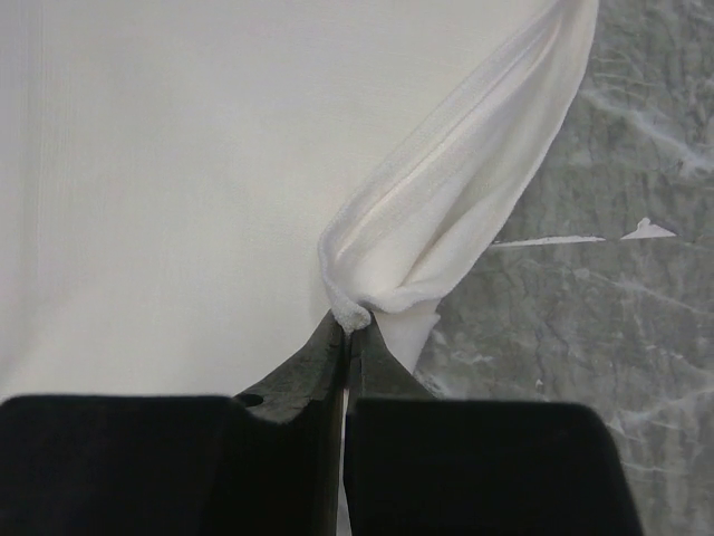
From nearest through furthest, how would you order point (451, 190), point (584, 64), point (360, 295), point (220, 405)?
point (220, 405), point (360, 295), point (451, 190), point (584, 64)

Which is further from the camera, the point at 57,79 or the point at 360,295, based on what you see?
the point at 57,79

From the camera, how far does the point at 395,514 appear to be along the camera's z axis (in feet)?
0.093

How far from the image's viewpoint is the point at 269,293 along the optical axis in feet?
0.627

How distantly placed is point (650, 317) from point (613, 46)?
130mm

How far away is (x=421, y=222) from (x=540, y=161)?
7.4 centimetres

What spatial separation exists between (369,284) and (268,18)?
119 mm

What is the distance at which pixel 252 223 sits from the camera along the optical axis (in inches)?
7.37

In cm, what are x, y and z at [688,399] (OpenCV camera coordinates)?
(16.4, 6.8, 22.0)

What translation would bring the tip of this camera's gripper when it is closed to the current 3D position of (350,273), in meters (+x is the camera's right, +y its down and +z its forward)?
(0.000, -0.016, 0.007)

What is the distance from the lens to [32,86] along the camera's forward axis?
17.9cm

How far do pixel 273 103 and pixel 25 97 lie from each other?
10.2 centimetres

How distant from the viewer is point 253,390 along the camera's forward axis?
81 millimetres

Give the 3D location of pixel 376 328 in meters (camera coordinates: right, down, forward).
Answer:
(0.003, 0.018, 0.122)

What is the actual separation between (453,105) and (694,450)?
21.3 centimetres

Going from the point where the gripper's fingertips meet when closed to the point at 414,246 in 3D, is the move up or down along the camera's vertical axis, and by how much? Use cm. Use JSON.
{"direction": "up", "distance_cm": 2.6}

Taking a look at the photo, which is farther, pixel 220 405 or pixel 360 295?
pixel 360 295

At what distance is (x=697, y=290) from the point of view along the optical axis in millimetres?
215

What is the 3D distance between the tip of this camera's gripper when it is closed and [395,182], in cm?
5.8

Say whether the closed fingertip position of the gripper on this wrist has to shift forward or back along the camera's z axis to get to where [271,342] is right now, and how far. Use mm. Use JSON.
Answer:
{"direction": "forward", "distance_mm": 45}

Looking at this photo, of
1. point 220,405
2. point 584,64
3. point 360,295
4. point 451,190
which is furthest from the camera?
point 584,64

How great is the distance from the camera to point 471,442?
1.23 inches

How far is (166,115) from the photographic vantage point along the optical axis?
18.1 centimetres

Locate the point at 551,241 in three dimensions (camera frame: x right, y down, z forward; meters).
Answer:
(0.088, -0.011, 0.206)

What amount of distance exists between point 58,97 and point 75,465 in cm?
20.2

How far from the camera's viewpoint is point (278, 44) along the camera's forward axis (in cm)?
18.2

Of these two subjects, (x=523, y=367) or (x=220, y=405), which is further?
(x=523, y=367)
